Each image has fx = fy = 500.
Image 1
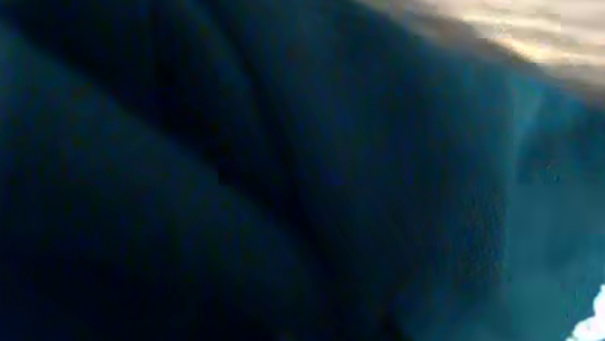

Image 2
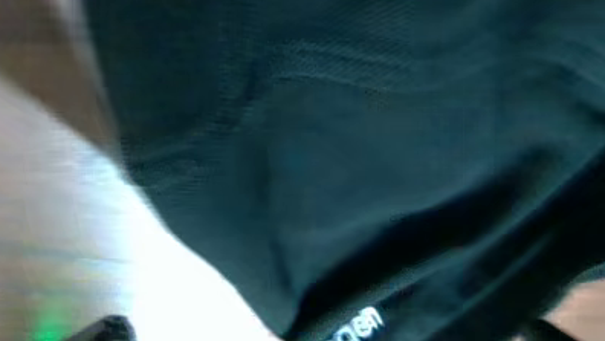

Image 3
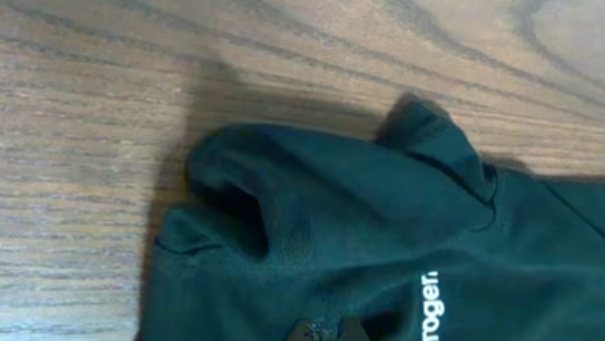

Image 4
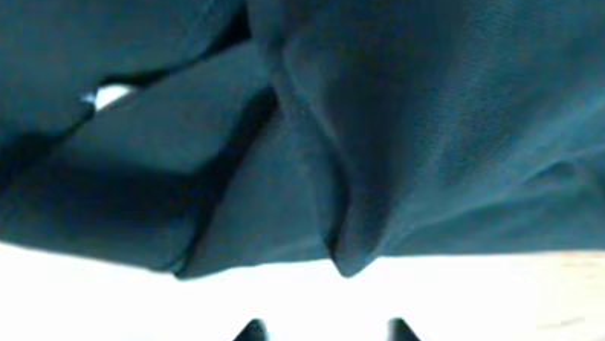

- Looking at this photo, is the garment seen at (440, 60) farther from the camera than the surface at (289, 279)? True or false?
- False
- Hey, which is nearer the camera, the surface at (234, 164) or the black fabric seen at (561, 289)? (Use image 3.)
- The surface at (234, 164)
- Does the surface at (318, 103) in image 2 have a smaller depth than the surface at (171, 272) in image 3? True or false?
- True
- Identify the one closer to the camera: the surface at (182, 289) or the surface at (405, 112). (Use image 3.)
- The surface at (182, 289)
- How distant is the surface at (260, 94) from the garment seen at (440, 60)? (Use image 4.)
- 6.7 centimeters
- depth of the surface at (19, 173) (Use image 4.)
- 16.9 centimeters
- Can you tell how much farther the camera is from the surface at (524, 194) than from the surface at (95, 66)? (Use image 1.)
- 2.6 centimeters
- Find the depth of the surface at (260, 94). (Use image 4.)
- 15.6 centimeters
